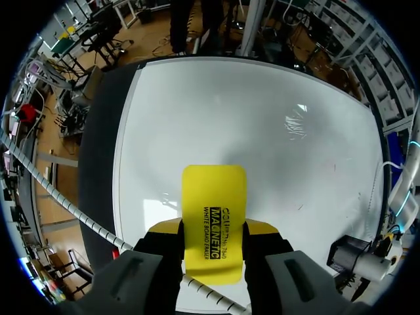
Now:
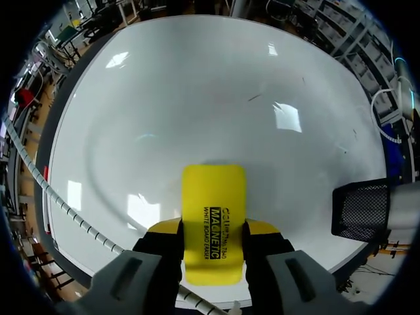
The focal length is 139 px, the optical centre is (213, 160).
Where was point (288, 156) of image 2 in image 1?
[311, 237]
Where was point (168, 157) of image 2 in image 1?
hidden
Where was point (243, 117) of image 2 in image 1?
[293, 223]
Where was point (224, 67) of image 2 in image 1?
[286, 178]
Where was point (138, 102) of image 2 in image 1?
hidden
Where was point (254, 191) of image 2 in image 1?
hidden
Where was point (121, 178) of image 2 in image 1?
hidden
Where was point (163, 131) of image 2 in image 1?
hidden
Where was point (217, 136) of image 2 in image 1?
hidden
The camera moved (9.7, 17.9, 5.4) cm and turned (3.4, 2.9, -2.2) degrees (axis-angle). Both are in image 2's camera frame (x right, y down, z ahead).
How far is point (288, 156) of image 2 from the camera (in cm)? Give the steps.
Same point in image 1: (311, 237)
Lens distortion: too large to triangulate
Depth ≈ 14.1 cm
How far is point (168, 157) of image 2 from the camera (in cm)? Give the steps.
Same point in image 1: hidden, so can't triangulate
Depth ≈ 13.2 cm
